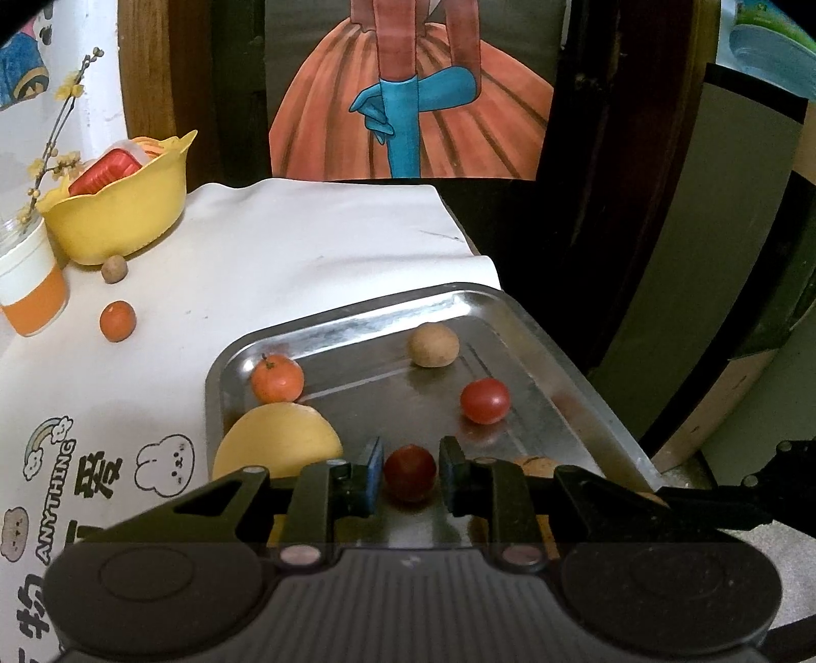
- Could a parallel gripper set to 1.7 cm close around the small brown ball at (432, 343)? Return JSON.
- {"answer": false}
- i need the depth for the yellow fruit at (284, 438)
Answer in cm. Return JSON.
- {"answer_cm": 13.3}
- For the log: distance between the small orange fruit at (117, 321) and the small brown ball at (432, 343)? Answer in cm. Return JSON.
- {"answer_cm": 23.6}
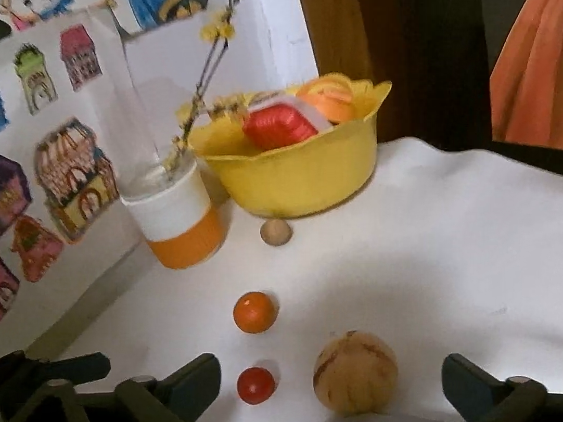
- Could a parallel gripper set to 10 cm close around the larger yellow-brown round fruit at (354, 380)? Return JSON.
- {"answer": true}
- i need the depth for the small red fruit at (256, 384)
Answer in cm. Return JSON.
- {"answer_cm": 24.0}
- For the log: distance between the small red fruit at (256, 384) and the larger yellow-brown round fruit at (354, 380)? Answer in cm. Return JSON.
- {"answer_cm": 7.0}
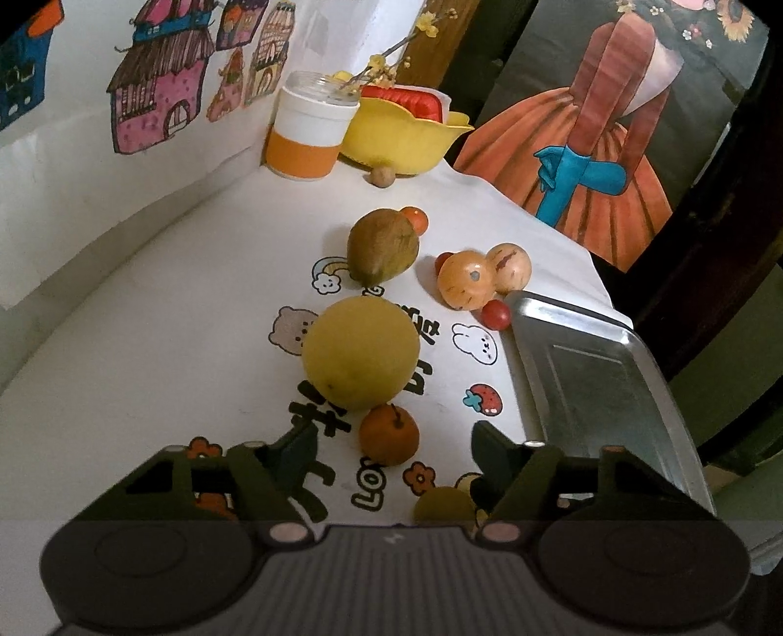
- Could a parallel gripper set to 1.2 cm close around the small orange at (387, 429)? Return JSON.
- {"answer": false}
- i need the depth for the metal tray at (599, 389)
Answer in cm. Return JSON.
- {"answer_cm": 28.8}
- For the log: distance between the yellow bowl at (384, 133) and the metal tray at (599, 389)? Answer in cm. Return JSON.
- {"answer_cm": 35.2}
